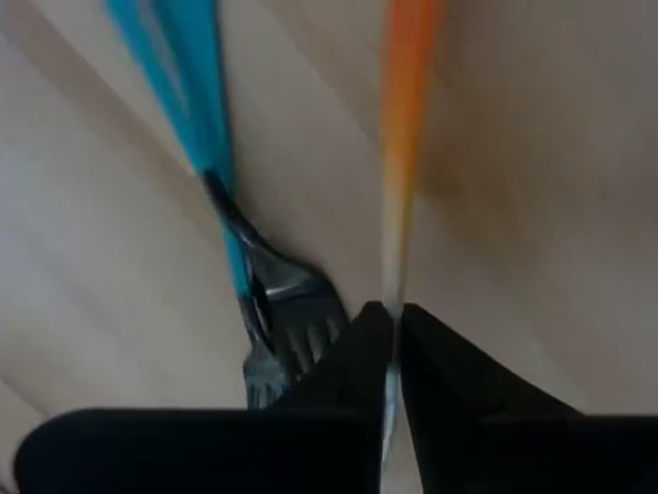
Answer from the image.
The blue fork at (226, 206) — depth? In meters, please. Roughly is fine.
0.11 m.
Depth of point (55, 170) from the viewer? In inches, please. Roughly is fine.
It's roughly 5 in from the lens.
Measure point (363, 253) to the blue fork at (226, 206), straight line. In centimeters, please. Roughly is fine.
Straight line: 4 cm.
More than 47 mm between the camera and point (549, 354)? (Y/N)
Y
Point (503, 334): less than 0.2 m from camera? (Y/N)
Y
